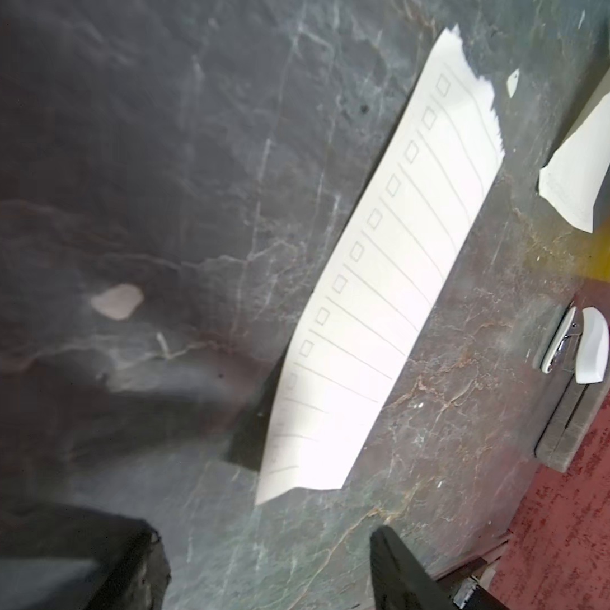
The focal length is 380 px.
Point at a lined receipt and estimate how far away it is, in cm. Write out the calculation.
Position in the image: (380, 283)
Opposite edges: (275, 496), (481, 79)
Span in the image = √((481 - 275)² + (496 - 79)²) = 465 px
Physical span ≈ 14.6 cm
Distance = focal length × physical span / span in the image = 380 × 14.6 / 465 = 11.9 cm
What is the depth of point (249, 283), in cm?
8.9
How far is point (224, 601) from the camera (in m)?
0.128
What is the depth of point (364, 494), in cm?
17.5
